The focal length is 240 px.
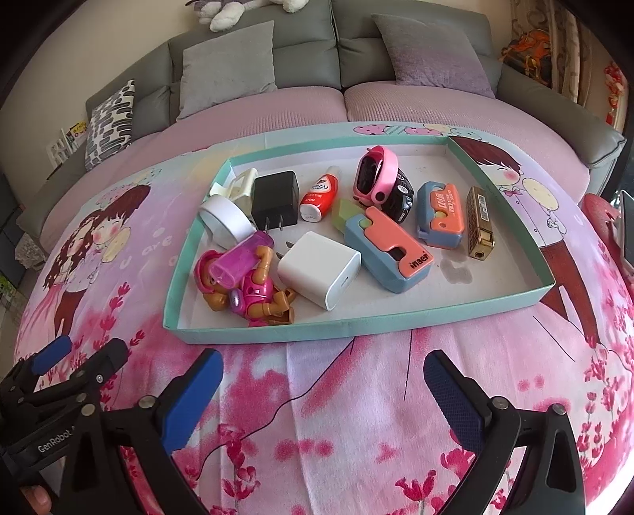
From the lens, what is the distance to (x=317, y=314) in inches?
6.56

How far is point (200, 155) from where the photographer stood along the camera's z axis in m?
0.374

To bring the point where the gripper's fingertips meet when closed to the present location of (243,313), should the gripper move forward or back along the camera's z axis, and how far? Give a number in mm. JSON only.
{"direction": "forward", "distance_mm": 24}

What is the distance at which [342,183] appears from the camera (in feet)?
0.814

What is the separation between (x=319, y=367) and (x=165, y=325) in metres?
0.111

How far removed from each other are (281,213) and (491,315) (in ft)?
0.624

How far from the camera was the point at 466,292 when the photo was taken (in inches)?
6.28

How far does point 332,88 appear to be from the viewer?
0.731 meters

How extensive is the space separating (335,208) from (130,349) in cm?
22.8

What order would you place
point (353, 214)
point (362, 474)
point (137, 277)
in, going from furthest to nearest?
1. point (137, 277)
2. point (353, 214)
3. point (362, 474)

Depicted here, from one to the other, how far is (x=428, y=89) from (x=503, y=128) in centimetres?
29.1

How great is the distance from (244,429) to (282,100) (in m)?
0.750

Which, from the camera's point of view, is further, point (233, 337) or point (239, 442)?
point (233, 337)

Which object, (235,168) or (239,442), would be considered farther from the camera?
(235,168)

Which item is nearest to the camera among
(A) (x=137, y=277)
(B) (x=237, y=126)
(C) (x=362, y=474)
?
(C) (x=362, y=474)

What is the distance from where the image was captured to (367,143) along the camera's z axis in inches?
10.40

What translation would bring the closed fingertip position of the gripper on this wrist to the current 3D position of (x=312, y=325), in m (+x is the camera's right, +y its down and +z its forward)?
(-0.006, -0.011, 0.005)

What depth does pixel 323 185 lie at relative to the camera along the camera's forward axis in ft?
0.709

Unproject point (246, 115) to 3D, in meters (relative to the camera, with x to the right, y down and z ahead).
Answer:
(-0.195, -0.428, 0.506)

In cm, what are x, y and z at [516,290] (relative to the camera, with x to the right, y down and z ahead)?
(15.9, 0.9, 15.2)

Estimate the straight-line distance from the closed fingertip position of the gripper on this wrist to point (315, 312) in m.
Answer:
0.041

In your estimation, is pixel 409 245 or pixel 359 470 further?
pixel 409 245

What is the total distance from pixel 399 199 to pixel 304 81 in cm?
89.2

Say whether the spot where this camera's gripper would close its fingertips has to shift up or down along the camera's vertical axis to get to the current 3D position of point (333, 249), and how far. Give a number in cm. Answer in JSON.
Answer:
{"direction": "up", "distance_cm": 5.7}

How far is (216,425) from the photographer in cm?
12.5

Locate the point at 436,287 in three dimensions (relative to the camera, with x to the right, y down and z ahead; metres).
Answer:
(0.085, 0.006, 0.166)

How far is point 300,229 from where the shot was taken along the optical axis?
215mm
